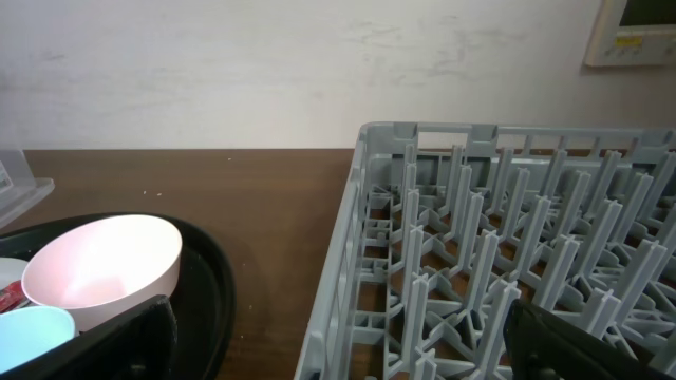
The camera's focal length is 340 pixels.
Input: Which vertical edge of the picture, left or right, is furthest from the small black tray located at column 203, row 297?
1: right
2: left
Output: 1
Input: If depth is the z coordinate along the optical axis, pointing away from the lens, is the depth of the pinkish cup located at column 104, row 267 lower than that of the light-blue cup located at column 38, row 326?
1: yes
2: no
Output: 2
